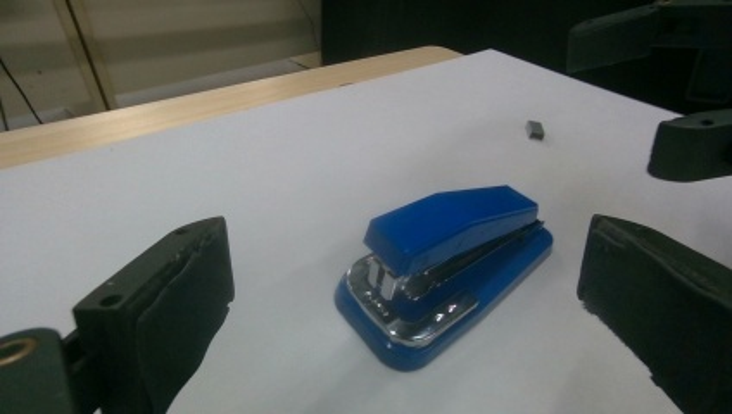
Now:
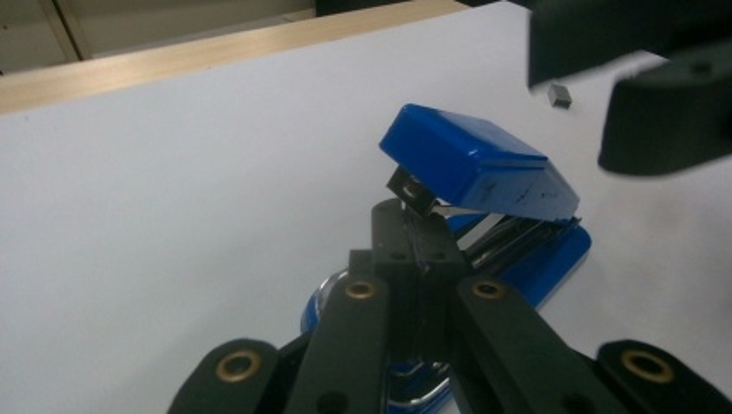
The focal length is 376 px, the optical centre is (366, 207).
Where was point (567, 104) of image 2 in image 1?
[540, 136]
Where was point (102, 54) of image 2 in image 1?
[124, 97]
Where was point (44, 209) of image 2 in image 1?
[132, 213]
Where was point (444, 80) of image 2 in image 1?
[438, 117]
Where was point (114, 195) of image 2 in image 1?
[183, 204]
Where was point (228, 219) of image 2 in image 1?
[272, 222]
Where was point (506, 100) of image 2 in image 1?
[490, 133]
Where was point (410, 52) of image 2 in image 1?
[409, 94]
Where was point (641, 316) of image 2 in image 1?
hidden
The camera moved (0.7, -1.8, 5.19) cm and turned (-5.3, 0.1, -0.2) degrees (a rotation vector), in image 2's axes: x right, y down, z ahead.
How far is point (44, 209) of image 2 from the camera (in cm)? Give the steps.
Match in image 1: (132, 213)
Lens distortion: small
Corrected for the turn = (132, 213) rotated by (5.3, -0.1, 0.2) degrees = (130, 177)
Parallax in x = 130 - 44 = 86 px
Pixels from centre = 130 - 366 = -236 px
Depth = (focal length * move right - pixels from centre * move ahead) / parallax = (376 * 0.7 - (-236) * 5.19) / 86 = (263.2 - (-1224.84)) / 86 = 1488.04 / 86 = 17.3 cm
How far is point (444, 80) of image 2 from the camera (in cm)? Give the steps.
Match in image 1: (438, 117)
Lens distortion: small
Corrected for the turn = (438, 117) rotated by (5.3, -0.1, 0.2) degrees = (440, 80)
Parallax in x = 440 - 444 = -4 px, too small to triangulate
Depth ~ 30.1 cm
